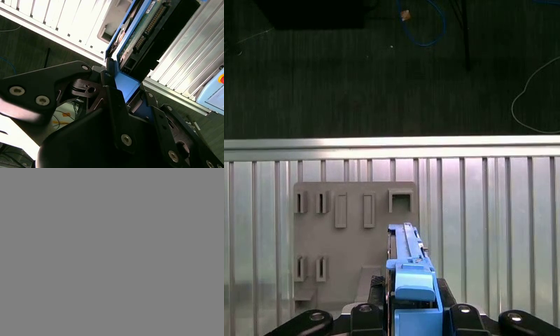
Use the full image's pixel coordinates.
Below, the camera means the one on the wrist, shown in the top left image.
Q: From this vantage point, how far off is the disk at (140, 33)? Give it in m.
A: I'd say 0.126 meters.
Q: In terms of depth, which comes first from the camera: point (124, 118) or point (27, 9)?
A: The closer one is point (124, 118).
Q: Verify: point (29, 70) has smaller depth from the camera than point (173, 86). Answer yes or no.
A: No
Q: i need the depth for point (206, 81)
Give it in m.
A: The depth is 0.523 meters.
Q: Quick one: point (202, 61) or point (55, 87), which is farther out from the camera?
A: It would be point (202, 61).
